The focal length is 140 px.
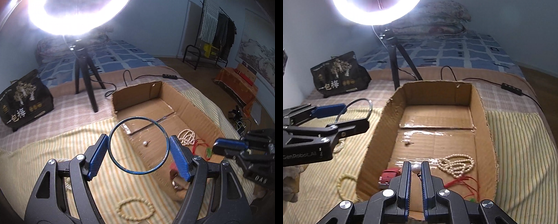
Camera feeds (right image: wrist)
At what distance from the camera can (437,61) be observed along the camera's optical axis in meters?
0.620

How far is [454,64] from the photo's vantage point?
22.60 inches

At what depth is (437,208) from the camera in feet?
0.200

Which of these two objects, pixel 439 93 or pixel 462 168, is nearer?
pixel 462 168

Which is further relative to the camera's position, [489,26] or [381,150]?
[489,26]

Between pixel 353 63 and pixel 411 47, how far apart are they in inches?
21.27

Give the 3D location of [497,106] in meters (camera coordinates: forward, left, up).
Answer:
(0.317, -0.193, 0.017)

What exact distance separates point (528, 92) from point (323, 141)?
511 millimetres

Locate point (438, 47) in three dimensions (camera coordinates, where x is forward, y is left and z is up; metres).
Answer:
(0.803, -0.114, 0.401)

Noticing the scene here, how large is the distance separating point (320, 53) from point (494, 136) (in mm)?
882

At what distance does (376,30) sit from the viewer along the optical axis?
326 millimetres

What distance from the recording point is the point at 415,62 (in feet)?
2.097

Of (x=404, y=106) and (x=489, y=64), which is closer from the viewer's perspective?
(x=404, y=106)

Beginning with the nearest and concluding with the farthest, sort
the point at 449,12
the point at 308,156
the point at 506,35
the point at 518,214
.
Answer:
the point at 308,156 → the point at 518,214 → the point at 449,12 → the point at 506,35

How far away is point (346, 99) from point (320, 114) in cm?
29.6

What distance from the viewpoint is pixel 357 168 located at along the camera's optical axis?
233mm

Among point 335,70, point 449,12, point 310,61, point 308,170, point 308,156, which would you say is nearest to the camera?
point 308,156

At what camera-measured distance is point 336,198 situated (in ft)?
0.613

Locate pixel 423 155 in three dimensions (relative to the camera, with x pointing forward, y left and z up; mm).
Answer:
(239, -4, -76)

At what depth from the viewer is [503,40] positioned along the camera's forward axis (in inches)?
47.24

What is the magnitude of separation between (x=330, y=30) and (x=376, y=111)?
2.404ft

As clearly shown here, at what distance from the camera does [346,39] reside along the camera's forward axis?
0.772 metres

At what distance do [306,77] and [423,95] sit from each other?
2.138 feet
